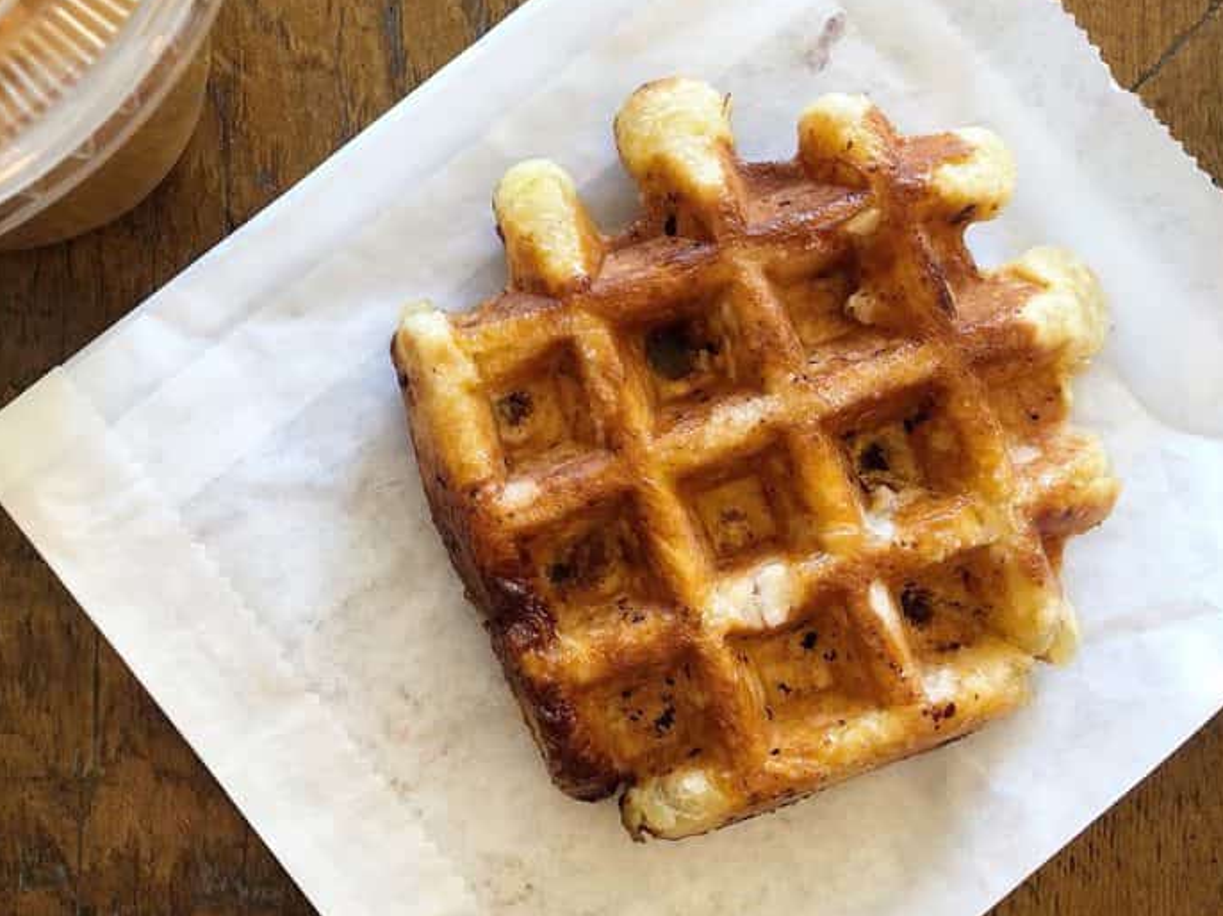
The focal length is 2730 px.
**Give me the width of the waffle at (762, 458), please.**
The true width of the waffle at (762, 458) is 85 millimetres.

**how far away is the waffle at (762, 458) from the camera in this shot**
The estimated depth of the waffle at (762, 458) from the camera is 337 millimetres.

